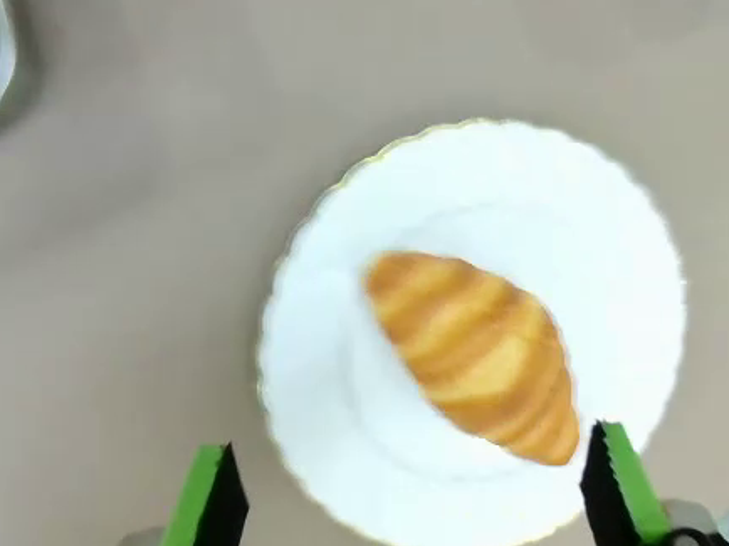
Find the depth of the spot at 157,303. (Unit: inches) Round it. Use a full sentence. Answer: The depth of the spot at 157,303 is 11 inches.
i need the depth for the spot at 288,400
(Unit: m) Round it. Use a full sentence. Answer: In this image, the depth of the spot at 288,400 is roughly 0.28 metres.
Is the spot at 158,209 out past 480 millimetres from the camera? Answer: No.
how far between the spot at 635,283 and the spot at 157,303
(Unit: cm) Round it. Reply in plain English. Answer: Straight-line distance, the spot at 635,283 to the spot at 157,303: 24 centimetres.
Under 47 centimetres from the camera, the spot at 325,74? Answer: Yes.
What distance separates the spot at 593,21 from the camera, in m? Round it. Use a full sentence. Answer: Measured from the camera, the spot at 593,21 is 0.29 metres away.
